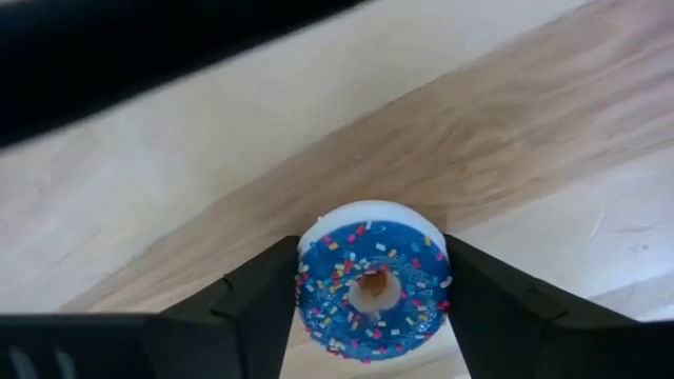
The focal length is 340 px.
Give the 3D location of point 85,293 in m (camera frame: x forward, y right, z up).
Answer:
(0.136, -0.102, -0.040)

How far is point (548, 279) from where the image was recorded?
4.57 inches

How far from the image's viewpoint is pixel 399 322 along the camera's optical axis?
0.099m

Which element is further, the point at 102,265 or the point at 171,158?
the point at 102,265

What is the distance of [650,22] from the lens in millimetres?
84

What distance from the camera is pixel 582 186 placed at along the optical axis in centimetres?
10.2

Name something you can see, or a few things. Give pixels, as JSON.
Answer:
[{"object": "blue sprinkled donut", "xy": [371, 281]}]

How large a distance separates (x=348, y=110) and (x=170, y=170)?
0.201 ft

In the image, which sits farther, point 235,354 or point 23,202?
point 23,202

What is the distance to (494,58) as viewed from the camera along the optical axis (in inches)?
3.55

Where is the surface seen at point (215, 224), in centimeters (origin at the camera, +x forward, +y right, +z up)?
(11.8, -4.3, -1.1)

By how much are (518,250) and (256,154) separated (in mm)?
91

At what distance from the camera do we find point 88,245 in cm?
12.6

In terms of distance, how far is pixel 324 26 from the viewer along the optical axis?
90 millimetres

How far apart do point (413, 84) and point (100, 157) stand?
0.335 ft

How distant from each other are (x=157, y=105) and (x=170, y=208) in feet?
0.115

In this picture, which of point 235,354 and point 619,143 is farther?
point 619,143

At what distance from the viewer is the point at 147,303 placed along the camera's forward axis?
13.5 centimetres
